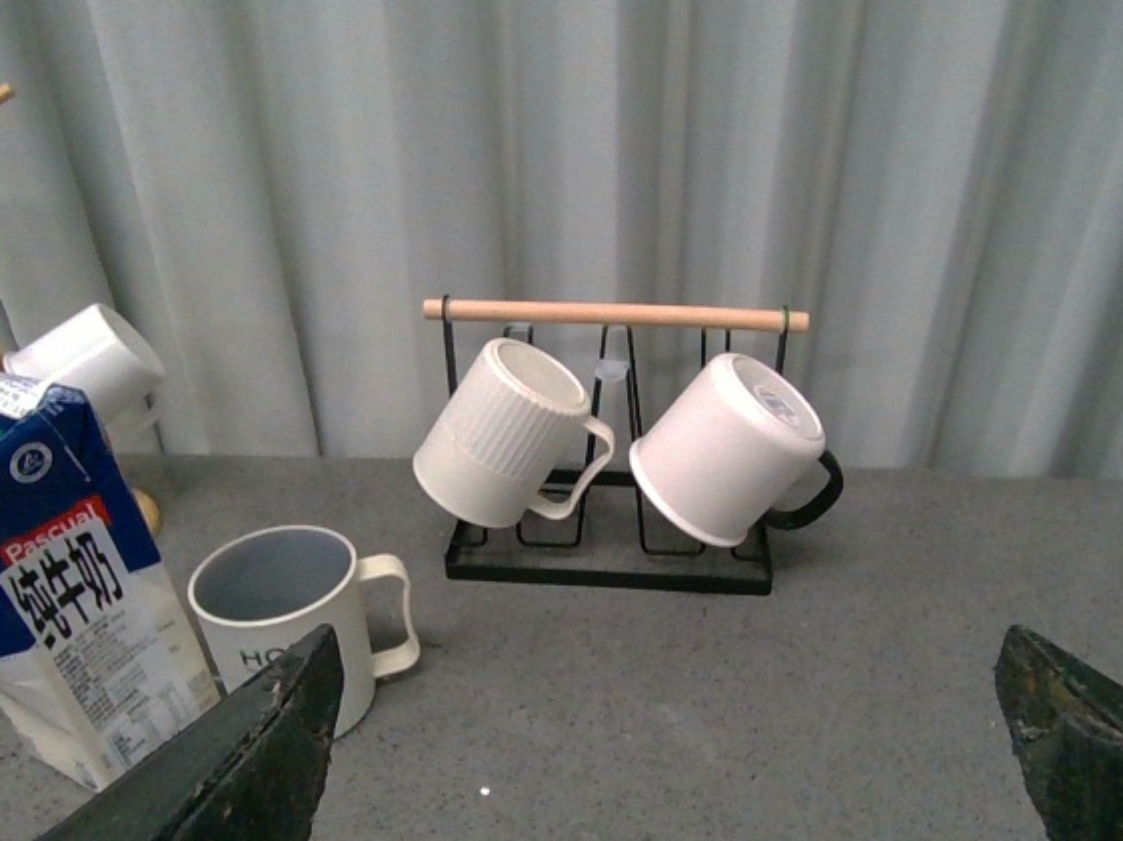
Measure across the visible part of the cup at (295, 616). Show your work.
Real size ≈ 13.1 cm
Endpoints: (195, 573), (412, 666)
Apparent size = √((412 − 195)² + (666 − 573)²) = 236 px
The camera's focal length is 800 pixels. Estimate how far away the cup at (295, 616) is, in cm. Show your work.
Distance = focal length × real size / apparent size = 800 × 13.1 / 236 = 44.4 cm
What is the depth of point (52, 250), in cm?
59.6
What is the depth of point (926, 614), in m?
0.525
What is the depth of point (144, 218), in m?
0.587
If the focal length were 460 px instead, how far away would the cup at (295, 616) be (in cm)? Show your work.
Distance = focal length × real size / apparent size = 460 × 13.1 / 236 = 25.5 cm
